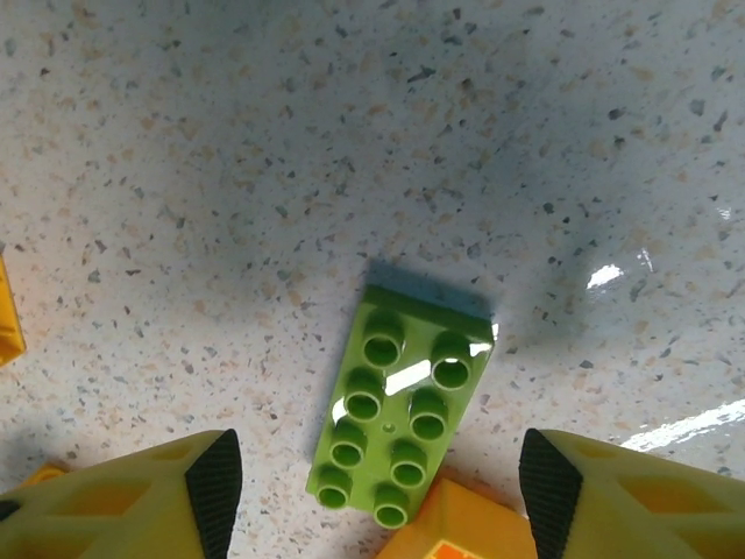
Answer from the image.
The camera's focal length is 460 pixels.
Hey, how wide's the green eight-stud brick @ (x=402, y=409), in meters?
0.031 m.
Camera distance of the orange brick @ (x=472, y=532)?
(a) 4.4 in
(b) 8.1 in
a
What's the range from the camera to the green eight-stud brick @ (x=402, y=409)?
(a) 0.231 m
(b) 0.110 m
b
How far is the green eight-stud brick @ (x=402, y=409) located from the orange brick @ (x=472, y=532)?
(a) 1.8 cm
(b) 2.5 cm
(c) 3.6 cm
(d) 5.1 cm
c
